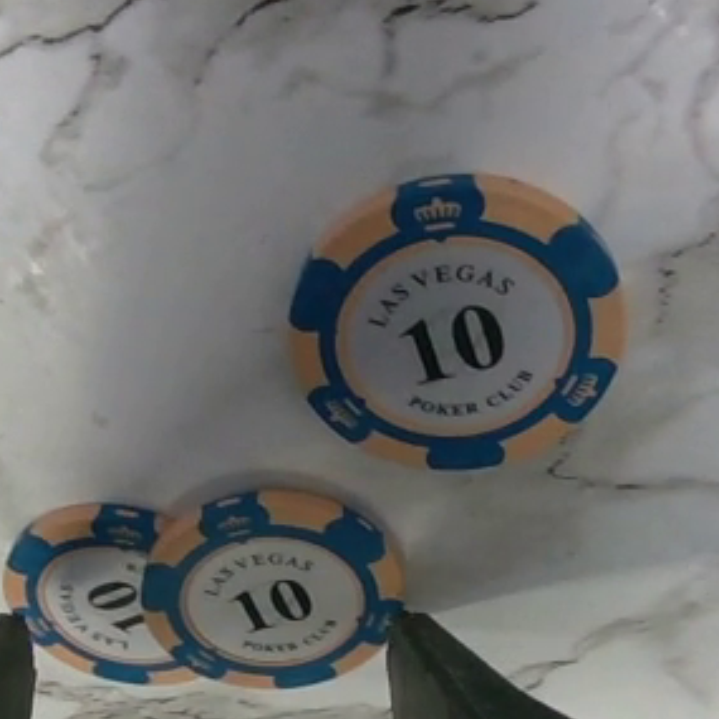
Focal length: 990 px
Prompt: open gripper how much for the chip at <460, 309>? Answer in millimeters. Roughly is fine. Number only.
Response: 39

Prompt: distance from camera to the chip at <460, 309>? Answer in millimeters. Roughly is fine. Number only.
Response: 118

